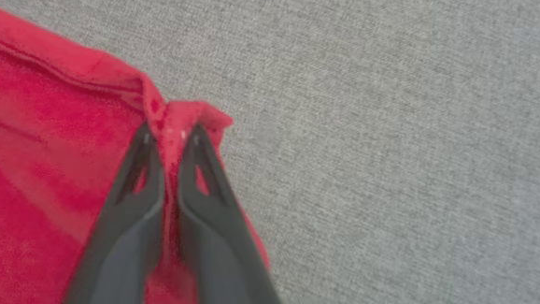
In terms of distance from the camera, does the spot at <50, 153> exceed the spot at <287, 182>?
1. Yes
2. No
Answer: 2
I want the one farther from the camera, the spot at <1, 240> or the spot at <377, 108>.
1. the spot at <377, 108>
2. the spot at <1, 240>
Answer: 1
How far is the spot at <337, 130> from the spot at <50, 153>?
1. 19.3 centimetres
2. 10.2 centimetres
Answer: 2
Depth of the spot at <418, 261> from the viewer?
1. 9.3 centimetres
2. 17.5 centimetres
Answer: 2
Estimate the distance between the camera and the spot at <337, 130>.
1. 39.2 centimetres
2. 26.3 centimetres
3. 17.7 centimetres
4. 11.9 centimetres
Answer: 3
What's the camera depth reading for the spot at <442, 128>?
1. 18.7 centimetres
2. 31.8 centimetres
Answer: 1
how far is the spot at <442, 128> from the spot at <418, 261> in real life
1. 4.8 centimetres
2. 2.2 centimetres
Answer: 1
